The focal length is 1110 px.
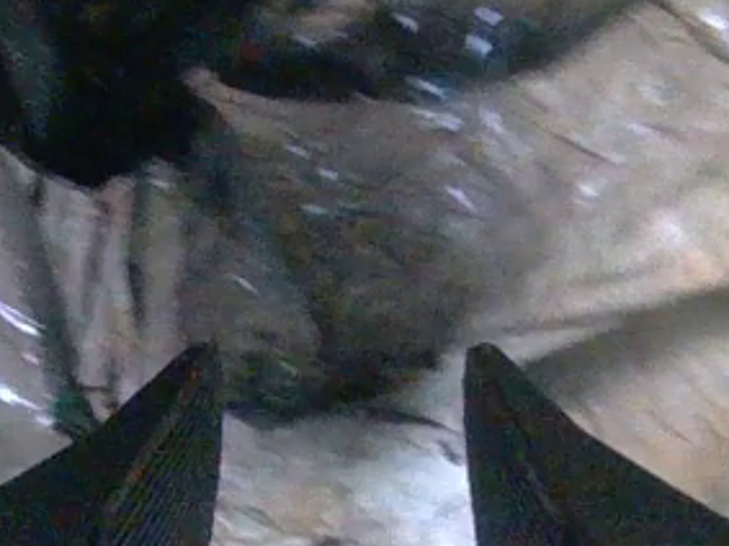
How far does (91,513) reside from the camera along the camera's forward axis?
8.9cm

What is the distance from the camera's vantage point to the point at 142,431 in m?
0.111

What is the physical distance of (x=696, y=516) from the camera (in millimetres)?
89

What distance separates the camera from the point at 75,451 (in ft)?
0.347
